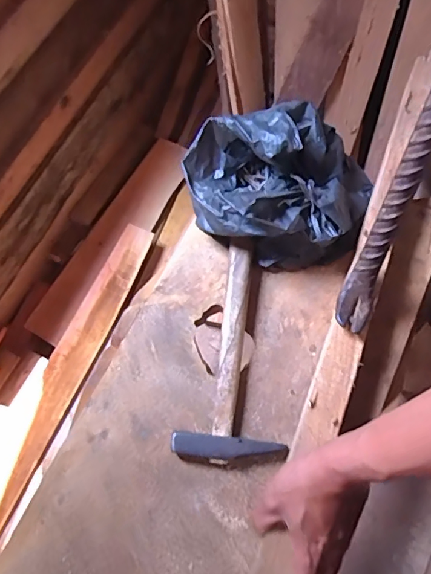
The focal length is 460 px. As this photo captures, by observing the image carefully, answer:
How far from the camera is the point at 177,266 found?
1.909ft

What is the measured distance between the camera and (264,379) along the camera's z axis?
519mm

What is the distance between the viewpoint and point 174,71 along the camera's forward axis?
139.0 centimetres

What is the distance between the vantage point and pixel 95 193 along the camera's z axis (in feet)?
4.312

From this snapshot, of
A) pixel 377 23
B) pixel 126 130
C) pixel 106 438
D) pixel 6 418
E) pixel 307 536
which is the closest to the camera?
pixel 307 536

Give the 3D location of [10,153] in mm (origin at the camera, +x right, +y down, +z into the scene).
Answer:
(-428, -279, 963)

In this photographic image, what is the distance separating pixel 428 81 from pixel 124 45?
0.814 metres

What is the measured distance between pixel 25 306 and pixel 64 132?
440 millimetres

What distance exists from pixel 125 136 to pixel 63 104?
308 millimetres

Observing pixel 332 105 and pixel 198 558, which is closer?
pixel 198 558

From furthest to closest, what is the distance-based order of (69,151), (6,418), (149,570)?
(69,151) → (6,418) → (149,570)

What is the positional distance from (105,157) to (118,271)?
1.204ft

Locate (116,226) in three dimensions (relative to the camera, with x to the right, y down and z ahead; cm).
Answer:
(-26.8, -16.3, 125.0)

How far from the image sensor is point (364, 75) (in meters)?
0.989

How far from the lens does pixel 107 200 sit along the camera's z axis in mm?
1352

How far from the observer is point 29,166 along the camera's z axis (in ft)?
3.364

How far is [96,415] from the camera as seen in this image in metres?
0.512

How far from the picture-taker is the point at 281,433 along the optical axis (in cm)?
49.1

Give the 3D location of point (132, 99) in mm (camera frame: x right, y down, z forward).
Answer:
(-233, -526, 1290)

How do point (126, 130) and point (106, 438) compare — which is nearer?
point (106, 438)

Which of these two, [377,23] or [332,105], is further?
[332,105]

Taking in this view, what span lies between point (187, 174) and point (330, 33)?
612 mm

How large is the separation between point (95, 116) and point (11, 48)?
32.7 centimetres
